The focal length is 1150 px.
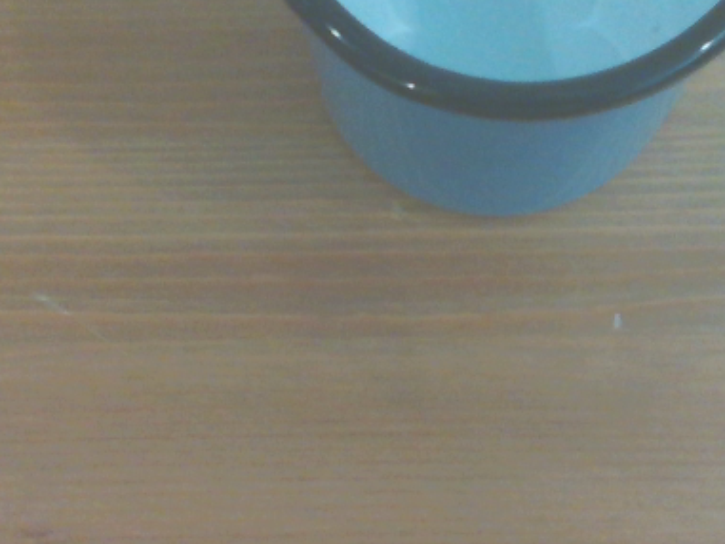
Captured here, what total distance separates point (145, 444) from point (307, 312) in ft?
0.146

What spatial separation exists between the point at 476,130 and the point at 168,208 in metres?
0.083

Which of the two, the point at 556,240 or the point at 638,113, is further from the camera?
the point at 556,240

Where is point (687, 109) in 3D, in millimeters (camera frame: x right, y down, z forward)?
(71, -36, 255)

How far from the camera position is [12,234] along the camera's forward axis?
257 millimetres

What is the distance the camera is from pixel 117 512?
24.3 cm

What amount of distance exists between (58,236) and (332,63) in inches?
3.26

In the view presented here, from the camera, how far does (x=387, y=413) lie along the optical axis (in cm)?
24.4

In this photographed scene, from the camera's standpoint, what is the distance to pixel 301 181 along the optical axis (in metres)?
0.257

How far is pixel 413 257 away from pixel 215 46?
2.62 inches

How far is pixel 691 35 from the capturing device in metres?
0.191

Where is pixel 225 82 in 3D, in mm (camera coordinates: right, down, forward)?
(-31, -43, 263)

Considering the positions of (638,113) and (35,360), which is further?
(35,360)

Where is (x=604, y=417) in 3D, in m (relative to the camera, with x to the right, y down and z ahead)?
(0.051, 0.031, 0.242)

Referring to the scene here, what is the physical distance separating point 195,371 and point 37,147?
0.206 ft

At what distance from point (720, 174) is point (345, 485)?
4.16 inches

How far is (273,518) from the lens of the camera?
24.1 centimetres

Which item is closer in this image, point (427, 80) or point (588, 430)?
point (427, 80)

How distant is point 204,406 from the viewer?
24.7 cm

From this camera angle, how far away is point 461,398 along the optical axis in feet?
0.801

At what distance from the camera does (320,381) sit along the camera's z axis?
24.7 centimetres
